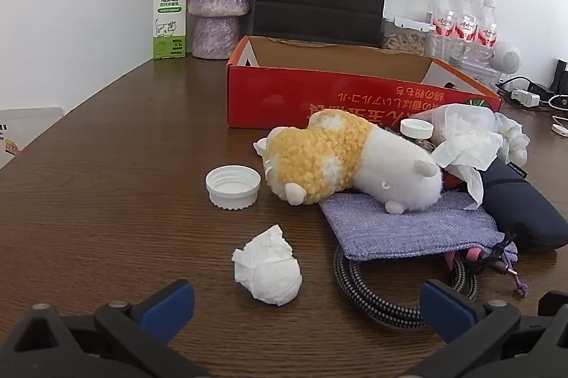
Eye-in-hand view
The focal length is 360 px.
Question: the white tissue wad at (267, 268), width
[1] 18 mm [2] 11 mm [3] 31 mm [4] 6 mm
Answer: [3]

Question: What's the distance to the red cardboard box at (280, 82) from the camera position?
[1] 356 mm [2] 162 mm [3] 780 mm
Answer: [1]

Question: How far does the camera sit from the plush toy at (340, 152)?
[1] 257 mm [2] 143 mm
Answer: [1]

